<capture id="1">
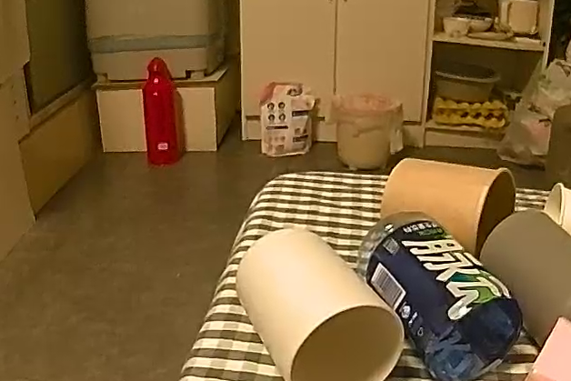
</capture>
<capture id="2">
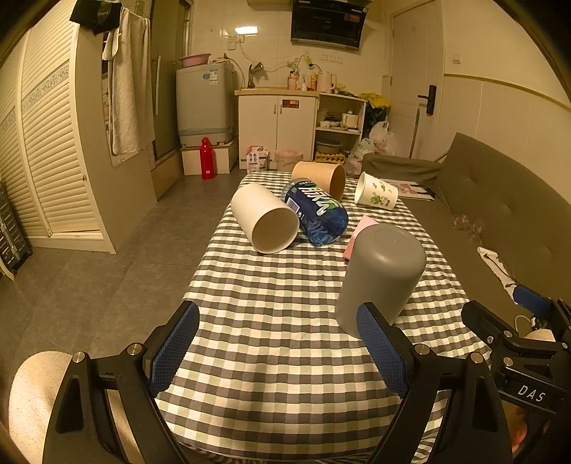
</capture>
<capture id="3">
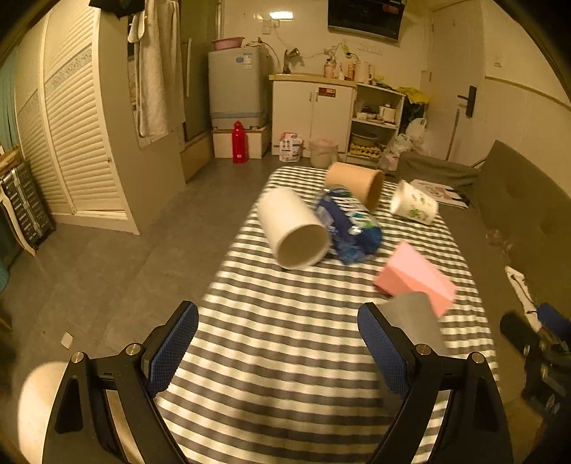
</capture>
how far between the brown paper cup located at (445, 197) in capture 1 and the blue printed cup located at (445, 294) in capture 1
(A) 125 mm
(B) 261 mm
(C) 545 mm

A

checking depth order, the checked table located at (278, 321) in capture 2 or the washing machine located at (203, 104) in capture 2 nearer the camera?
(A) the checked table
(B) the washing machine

A

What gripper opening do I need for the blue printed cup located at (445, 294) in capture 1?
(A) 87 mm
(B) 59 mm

B

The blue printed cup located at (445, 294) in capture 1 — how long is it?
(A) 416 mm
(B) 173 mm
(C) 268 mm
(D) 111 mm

D

